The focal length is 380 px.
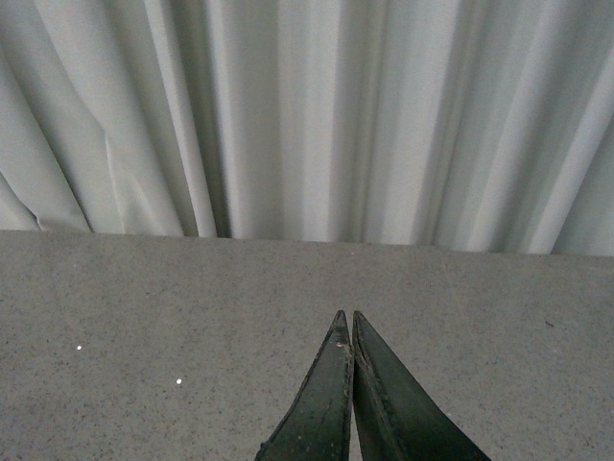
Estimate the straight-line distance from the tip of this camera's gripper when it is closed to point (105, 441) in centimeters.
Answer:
34.9

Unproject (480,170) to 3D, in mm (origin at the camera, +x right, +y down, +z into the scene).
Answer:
(258, -97, 569)

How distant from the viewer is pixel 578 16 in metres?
0.46

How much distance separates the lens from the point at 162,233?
0.63m

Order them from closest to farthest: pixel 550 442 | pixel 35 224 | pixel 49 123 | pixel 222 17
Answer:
pixel 550 442 < pixel 222 17 < pixel 49 123 < pixel 35 224

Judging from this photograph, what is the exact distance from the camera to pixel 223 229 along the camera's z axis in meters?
0.65

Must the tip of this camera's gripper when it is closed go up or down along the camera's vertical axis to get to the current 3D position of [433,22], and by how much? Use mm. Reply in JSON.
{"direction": "up", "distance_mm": 275}

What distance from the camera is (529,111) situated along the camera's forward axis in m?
0.50

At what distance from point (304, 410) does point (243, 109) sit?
503 mm

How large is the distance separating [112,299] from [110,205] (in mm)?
193

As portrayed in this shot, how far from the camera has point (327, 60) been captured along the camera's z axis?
0.48 m

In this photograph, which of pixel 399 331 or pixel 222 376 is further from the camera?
pixel 399 331

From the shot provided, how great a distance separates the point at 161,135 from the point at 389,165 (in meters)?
0.34

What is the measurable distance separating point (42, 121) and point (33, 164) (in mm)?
64

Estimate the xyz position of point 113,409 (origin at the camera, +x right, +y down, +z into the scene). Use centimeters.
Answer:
(-18.8, 17.0, 36.8)

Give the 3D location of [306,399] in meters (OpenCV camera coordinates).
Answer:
(0.000, 0.029, 0.068)

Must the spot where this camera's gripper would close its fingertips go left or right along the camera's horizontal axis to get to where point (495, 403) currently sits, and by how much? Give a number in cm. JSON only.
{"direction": "right", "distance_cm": 18.1}

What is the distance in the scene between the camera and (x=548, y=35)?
445 mm

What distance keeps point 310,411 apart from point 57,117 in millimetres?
642

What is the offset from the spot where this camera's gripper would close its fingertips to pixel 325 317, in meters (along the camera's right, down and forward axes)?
(0.015, 0.080, 0.377)

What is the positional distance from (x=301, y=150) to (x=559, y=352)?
1.391 feet

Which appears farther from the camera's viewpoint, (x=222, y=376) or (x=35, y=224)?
(x=35, y=224)

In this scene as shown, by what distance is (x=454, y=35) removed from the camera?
0.45 metres

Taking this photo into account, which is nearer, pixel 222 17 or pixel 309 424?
pixel 309 424

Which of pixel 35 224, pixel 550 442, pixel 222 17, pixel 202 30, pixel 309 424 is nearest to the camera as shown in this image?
pixel 309 424

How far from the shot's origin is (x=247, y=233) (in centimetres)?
63.7

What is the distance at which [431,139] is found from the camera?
526 mm
